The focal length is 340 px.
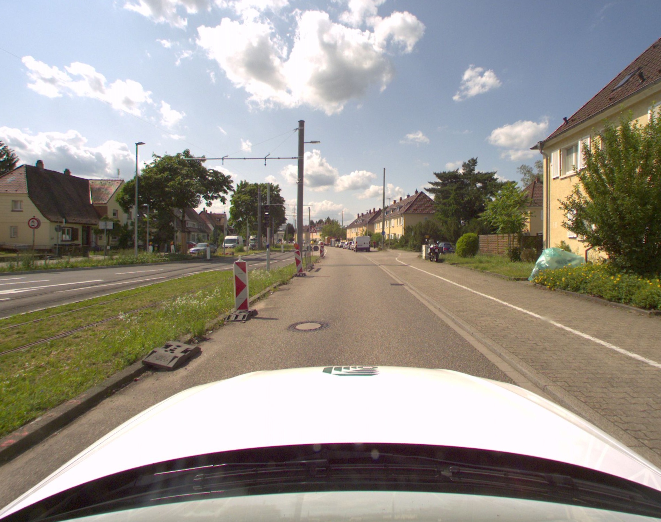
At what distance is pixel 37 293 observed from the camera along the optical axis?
37.6 ft

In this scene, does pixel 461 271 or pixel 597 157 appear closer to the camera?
pixel 597 157

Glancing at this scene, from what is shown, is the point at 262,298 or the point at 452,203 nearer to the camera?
the point at 262,298

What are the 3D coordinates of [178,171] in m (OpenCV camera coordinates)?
(-13.48, -7.99, 30.42)

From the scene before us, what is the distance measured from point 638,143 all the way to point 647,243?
96.1 inches

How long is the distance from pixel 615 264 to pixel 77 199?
5015 centimetres

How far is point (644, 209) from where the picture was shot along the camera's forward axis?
7225 millimetres

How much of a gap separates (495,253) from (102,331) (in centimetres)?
2101

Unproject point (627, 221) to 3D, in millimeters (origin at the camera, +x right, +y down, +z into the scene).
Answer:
(7004, -910, 7553)

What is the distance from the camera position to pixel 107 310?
342 inches

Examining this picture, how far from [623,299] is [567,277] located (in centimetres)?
184

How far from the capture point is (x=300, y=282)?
1345cm

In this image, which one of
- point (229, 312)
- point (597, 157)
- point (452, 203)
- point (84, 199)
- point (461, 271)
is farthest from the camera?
point (452, 203)

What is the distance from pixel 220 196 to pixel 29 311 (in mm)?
28060

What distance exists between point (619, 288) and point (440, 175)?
49876 mm

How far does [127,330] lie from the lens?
21.5ft

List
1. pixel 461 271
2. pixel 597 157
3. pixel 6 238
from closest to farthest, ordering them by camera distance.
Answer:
pixel 597 157 < pixel 461 271 < pixel 6 238

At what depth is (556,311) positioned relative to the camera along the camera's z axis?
6738mm

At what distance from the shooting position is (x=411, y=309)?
7.49 metres

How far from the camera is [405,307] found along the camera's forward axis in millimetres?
7738

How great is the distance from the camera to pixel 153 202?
104 ft

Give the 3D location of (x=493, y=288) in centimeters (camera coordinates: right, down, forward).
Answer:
(505, 82, 1026)
